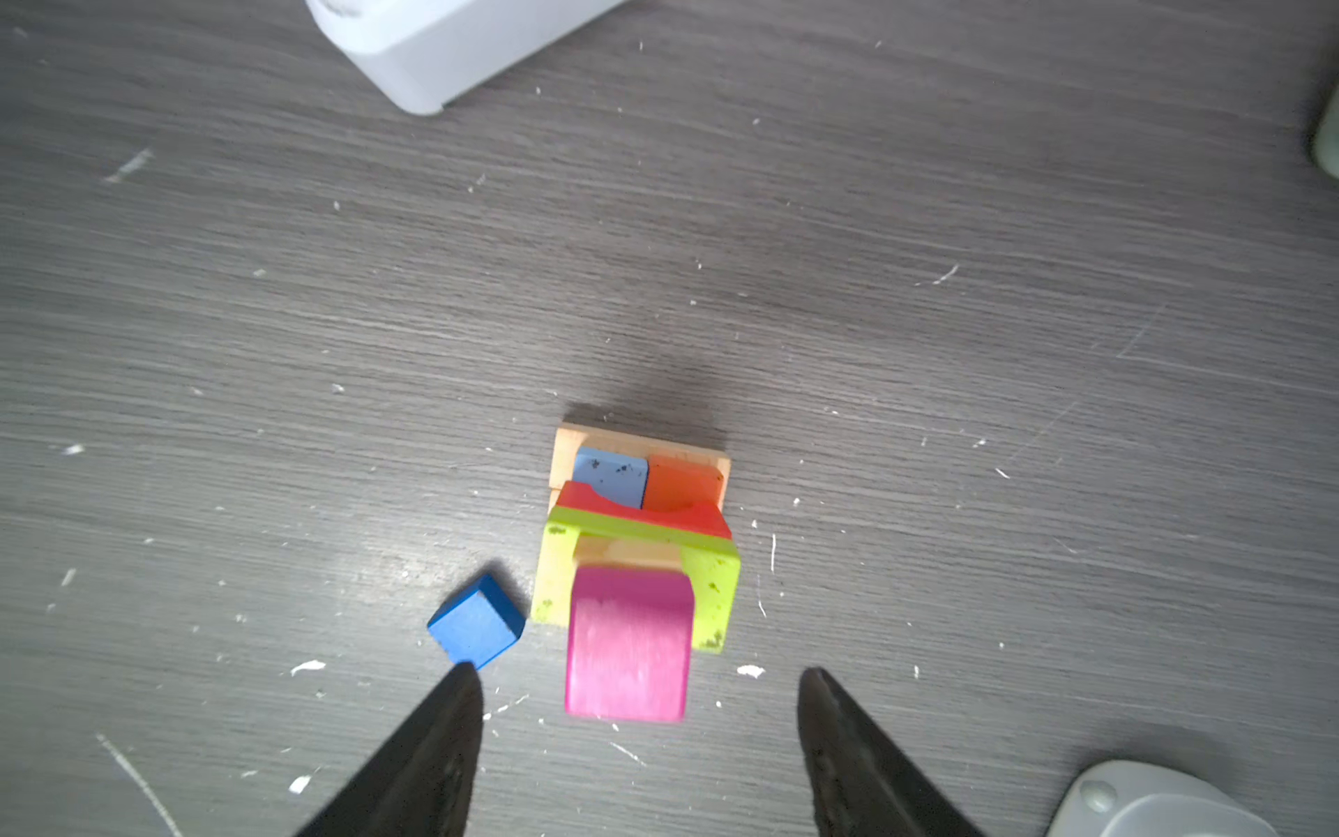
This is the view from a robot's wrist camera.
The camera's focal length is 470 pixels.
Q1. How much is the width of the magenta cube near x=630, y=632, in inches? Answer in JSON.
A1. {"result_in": 1.1}

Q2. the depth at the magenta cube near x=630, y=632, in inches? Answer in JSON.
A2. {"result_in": 4.4}

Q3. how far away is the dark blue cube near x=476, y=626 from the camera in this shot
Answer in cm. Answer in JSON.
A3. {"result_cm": 20.4}

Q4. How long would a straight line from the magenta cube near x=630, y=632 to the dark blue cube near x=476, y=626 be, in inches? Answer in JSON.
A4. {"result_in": 4.8}

